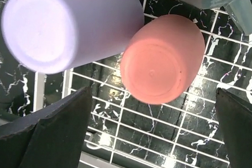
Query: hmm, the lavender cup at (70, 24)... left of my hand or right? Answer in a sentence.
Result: To line up with the lavender cup at (70, 24), the gripper must shift left.
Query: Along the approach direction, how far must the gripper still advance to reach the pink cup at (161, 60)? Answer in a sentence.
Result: The fingertips would come level with the pink cup at (161, 60) after a forward move of 0.9 inches.
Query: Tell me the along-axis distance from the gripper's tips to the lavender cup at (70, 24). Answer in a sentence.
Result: Measured along the approach axis, the fingertips are short of the lavender cup at (70, 24) by 1.2 inches.
